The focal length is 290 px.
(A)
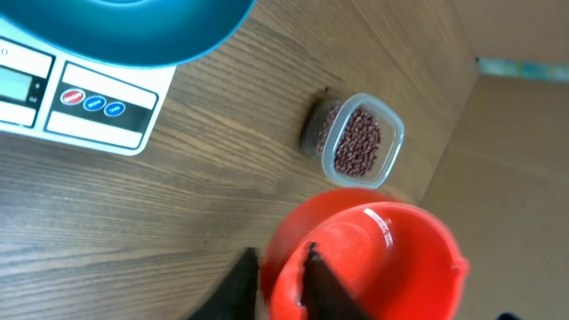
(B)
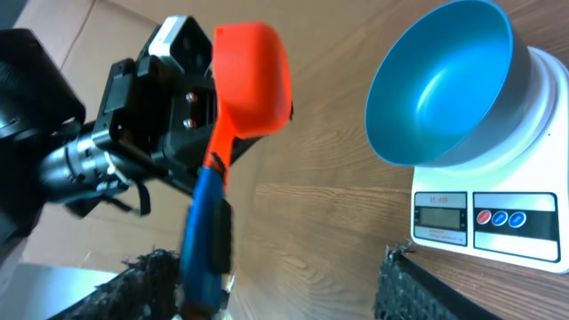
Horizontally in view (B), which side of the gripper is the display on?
right
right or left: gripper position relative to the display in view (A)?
right
